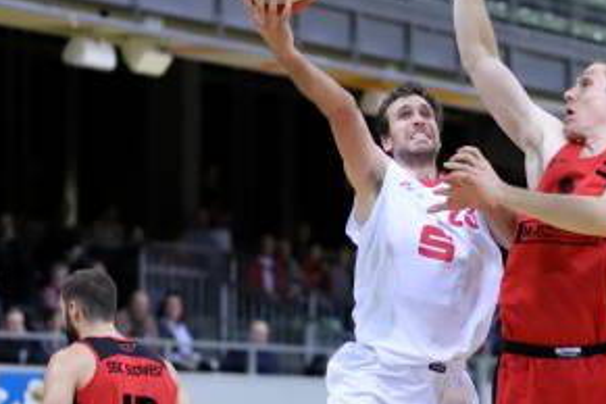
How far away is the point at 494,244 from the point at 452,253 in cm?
21

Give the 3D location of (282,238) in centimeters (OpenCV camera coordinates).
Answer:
(-28, 50, 2681)

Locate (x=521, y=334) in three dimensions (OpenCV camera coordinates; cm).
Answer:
(73, 44, 655)

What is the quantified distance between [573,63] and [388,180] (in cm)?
1601

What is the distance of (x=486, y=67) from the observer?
701 cm

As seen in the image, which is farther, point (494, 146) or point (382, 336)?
point (494, 146)

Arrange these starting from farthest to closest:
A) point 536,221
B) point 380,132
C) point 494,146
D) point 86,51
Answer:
point 494,146
point 86,51
point 380,132
point 536,221

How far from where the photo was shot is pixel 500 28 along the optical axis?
863 inches

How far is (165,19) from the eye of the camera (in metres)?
18.6

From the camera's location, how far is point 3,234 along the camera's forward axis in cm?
1973

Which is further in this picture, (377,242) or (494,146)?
(494,146)

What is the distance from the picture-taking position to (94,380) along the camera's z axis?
302 inches

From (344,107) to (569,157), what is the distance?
990 mm

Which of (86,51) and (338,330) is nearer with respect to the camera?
(86,51)

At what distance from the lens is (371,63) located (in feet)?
67.5

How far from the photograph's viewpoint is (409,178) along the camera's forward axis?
7.42 metres

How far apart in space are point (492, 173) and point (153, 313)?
14.2 metres

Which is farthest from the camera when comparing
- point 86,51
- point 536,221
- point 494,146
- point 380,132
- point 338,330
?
point 494,146

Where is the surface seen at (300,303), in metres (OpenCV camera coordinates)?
(-0.02, 1.13, 22.10)

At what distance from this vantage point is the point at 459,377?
729 centimetres

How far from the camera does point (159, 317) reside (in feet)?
64.5

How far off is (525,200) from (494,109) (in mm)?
948

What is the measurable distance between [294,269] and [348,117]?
15.5 meters
